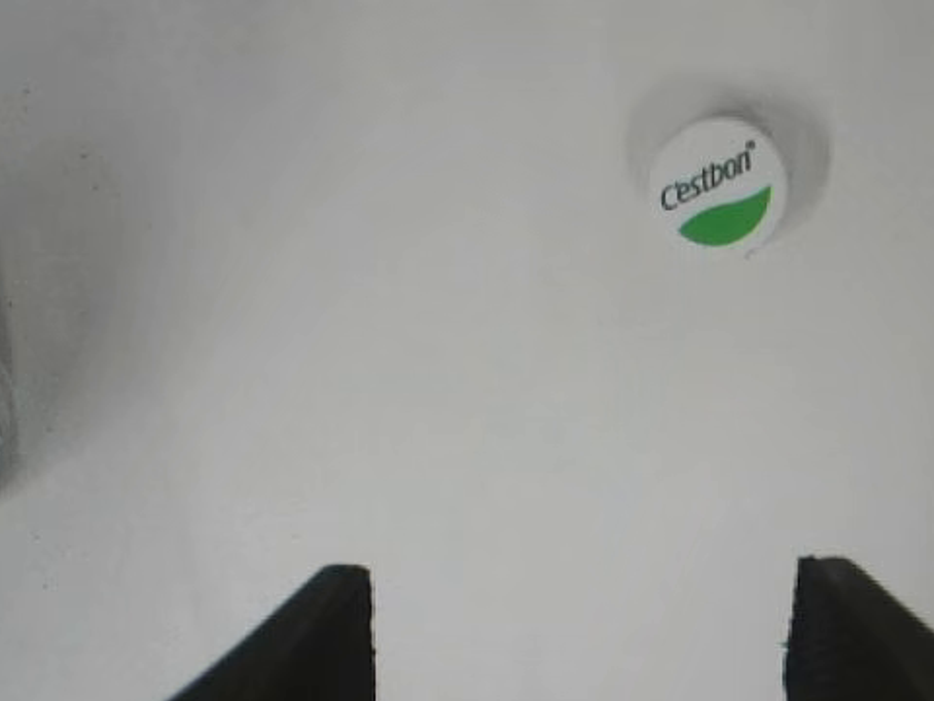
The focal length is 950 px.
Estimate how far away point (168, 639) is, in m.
0.290
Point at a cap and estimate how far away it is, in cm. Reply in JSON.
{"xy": [720, 184], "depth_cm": 20.6}
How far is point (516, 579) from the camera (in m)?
0.259
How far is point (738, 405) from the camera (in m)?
0.232
